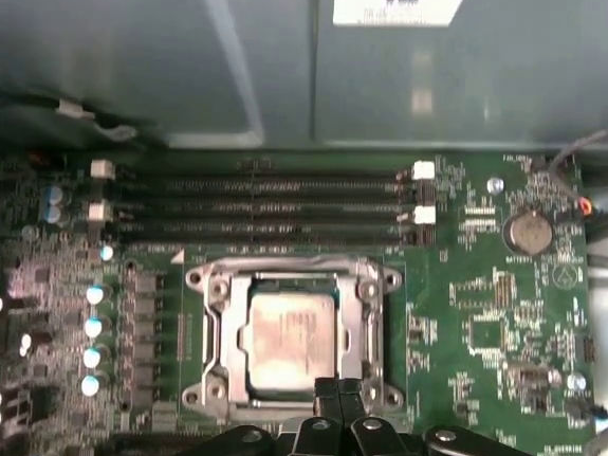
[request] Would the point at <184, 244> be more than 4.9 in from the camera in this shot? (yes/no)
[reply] Yes
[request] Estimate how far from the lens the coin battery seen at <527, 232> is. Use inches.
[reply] 7.7
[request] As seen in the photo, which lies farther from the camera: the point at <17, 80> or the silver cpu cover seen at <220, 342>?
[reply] silver cpu cover seen at <220, 342>
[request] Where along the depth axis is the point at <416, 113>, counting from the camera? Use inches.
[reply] 6.6
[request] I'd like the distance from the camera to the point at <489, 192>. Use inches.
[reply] 8.1
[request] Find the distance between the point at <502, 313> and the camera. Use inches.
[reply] 7.8
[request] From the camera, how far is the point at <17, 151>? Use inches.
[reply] 8.2
